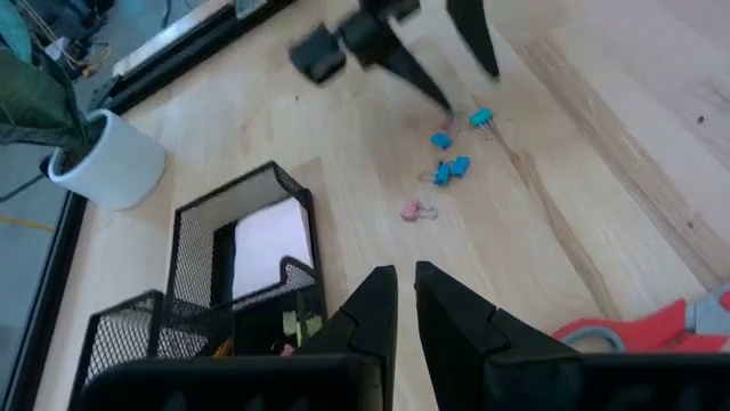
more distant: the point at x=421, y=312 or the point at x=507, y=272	the point at x=507, y=272
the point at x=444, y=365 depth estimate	8.0cm
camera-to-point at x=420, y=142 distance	30.1cm
